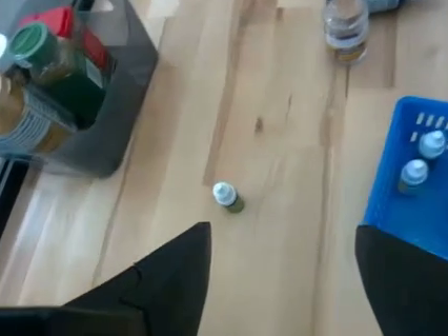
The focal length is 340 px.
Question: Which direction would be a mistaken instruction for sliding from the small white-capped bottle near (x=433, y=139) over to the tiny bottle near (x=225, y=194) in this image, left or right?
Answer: right

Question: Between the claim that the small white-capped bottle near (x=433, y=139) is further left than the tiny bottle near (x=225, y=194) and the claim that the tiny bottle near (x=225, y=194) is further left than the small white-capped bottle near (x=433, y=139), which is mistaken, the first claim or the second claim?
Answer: the first claim

